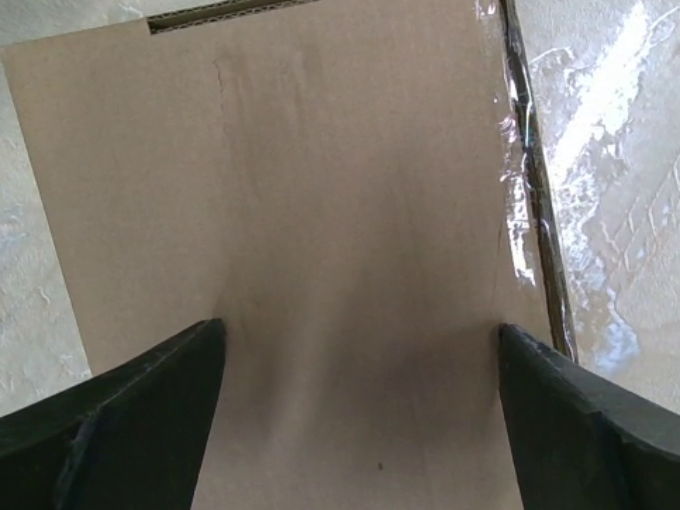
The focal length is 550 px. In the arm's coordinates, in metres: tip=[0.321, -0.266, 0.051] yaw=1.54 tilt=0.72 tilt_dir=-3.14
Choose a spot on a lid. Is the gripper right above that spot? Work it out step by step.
Lid: at (359, 352)
Where the gripper would land: (360, 325)
Offset right in the image: about 0.000 m
Offset up in the image: about -0.008 m
Image right, in the arm's axes = (cos(yaw), sin(yaw)) = (cos(1.54), sin(1.54)) = (0.031, 1.000)
Image up, in the arm's axes = (-sin(yaw), cos(yaw)) = (-1.000, 0.031)
Move = offset right * image right + offset up * image up = 0.000 * (0.031, 1.000) + (-0.008) * (-1.000, 0.031) = (0.008, 0.000) m
New position = tip + move = (0.321, -0.266) + (0.008, 0.000) = (0.329, -0.266) m
Distance to move = sqrt(0.008^2 + 0.000^2) = 0.008 m
Lined up (within 0.02 m)? 0.008 < 0.02, so yes
